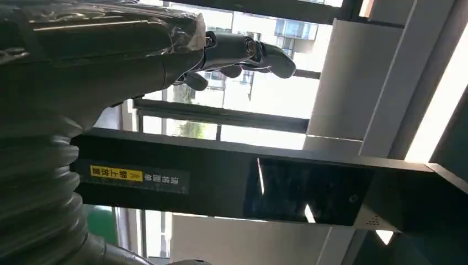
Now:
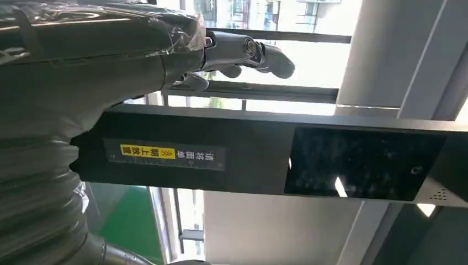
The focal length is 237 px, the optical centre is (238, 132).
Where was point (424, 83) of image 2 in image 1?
[383, 120]
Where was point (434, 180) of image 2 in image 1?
[369, 207]
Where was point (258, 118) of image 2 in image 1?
[223, 148]
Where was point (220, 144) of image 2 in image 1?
[185, 169]
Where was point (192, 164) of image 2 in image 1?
[158, 186]
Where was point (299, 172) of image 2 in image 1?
[255, 198]
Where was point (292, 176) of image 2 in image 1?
[249, 201]
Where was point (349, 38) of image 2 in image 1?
[319, 74]
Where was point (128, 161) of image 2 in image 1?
[97, 182]
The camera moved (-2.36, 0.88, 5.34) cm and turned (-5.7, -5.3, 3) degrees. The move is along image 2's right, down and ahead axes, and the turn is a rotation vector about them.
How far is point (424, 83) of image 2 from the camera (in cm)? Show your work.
Same point in image 1: (383, 120)
Lens distortion: small
Corrected for the turn = (383, 120) rotated by (5.7, 5.3, -3) degrees = (416, 86)
Disparity in x = 416 - 424 = -8 px, too small to triangulate
Depth: about 155.7 cm
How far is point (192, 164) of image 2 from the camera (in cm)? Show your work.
Same point in image 1: (158, 186)
Lens distortion: small
Corrected for the turn = (158, 186) rotated by (5.7, 5.3, -3) degrees = (185, 164)
Disparity in x = 185 - 192 = -7 px, too small to triangulate
Depth: about 40.4 cm
